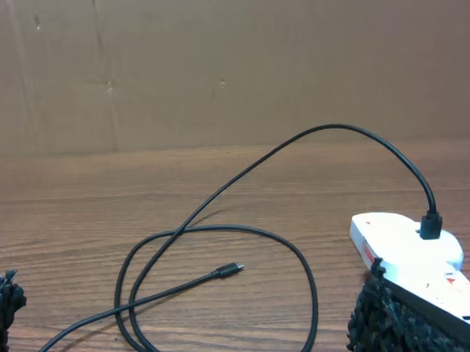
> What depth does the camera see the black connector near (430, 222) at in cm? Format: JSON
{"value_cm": 28.2}
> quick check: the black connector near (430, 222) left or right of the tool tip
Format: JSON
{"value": "right"}
